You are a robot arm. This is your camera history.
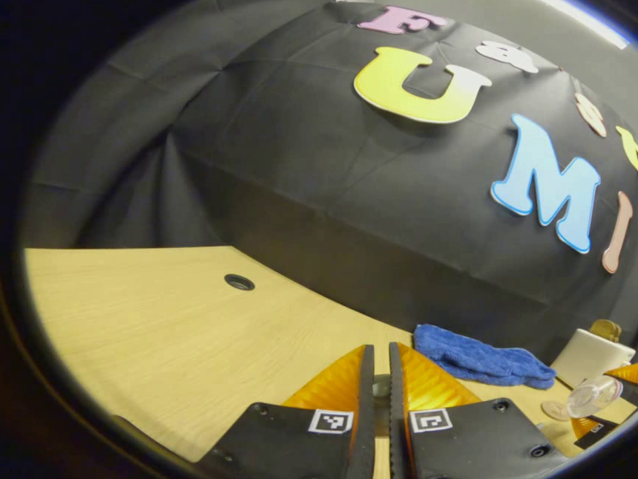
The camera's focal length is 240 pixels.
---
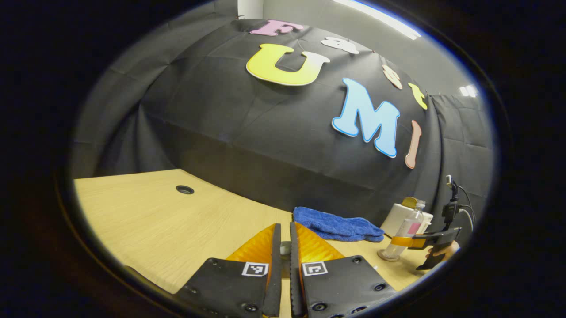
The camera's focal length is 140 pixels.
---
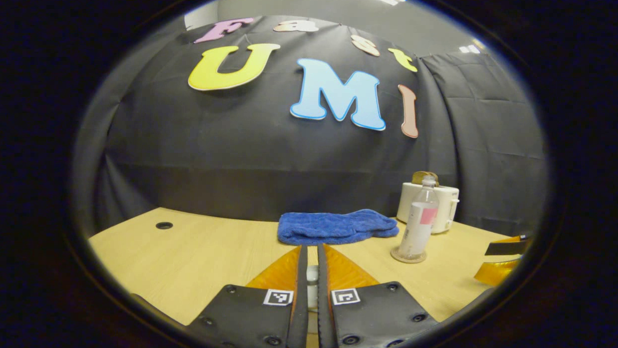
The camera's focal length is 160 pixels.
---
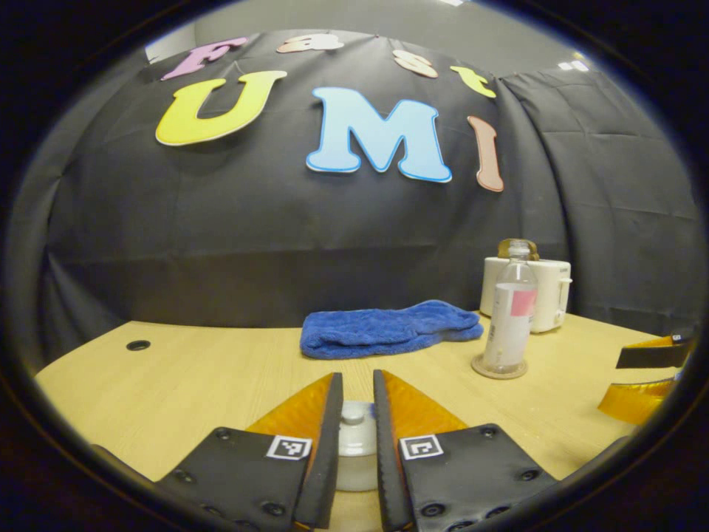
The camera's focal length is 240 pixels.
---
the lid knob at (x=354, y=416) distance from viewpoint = 8.8 cm
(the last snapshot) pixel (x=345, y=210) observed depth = 49.5 cm
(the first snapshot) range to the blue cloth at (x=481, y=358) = 30.5 cm
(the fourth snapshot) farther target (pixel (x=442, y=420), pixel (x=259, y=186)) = pixel (x=259, y=186)
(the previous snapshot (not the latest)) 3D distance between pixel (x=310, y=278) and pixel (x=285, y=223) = 35.1 cm
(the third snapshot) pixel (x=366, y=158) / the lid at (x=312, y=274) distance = 52.0 cm
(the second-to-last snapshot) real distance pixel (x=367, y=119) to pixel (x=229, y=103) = 49.4 cm
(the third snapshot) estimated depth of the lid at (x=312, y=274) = 9.0 cm
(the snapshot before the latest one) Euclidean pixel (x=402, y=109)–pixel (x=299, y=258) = 75.8 cm
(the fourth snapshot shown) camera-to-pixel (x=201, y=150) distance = 40.0 cm
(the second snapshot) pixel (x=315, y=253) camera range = 7.9 cm
